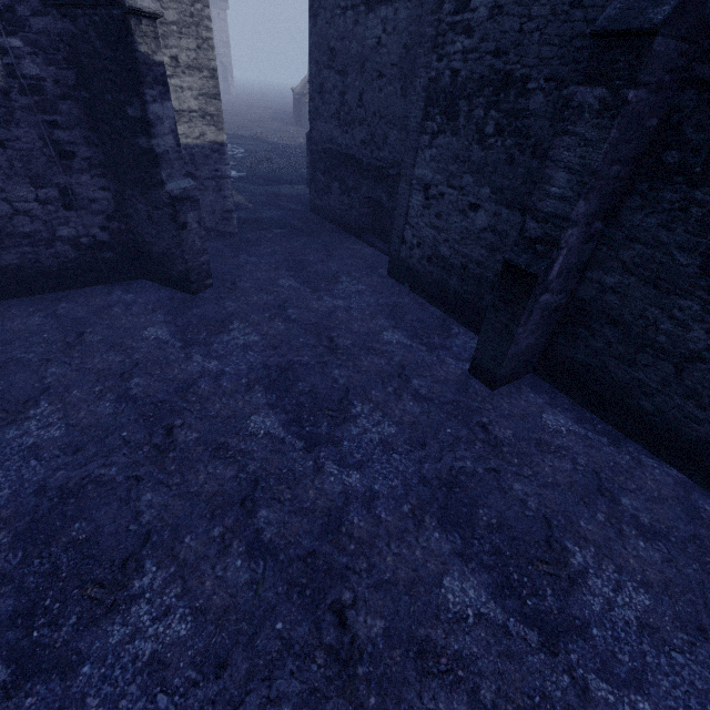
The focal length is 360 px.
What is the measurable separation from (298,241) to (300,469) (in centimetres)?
846

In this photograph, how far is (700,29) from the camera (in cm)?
371

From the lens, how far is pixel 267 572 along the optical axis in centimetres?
373

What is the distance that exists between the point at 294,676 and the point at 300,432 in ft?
8.95

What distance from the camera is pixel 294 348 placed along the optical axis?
6840 mm

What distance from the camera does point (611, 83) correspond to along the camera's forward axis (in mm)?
3834

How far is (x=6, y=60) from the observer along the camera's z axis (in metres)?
5.75

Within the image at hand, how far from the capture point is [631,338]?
520 centimetres

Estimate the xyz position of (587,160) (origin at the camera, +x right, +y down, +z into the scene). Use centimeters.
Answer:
(274, -230, 419)

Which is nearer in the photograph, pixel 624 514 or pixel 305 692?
pixel 305 692

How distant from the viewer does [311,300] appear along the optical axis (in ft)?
27.5

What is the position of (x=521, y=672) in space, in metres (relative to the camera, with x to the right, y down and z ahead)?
(1.52, 2.89, 3.23)

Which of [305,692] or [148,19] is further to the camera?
[148,19]

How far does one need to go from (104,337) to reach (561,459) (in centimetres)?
809

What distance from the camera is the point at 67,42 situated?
5.99 meters

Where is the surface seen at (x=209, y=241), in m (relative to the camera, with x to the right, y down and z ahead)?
(-4.44, -3.46, 10.81)

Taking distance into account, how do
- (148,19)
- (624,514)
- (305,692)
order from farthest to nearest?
(148,19), (624,514), (305,692)

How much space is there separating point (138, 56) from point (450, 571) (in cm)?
860

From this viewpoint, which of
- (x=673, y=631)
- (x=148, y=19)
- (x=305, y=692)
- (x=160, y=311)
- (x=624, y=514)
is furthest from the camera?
(x=160, y=311)

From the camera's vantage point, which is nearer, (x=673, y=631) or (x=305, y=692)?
(x=305, y=692)

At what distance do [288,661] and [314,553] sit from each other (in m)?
0.94

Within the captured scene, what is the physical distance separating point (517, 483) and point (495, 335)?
7.57 feet

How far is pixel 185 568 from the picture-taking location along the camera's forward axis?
146 inches
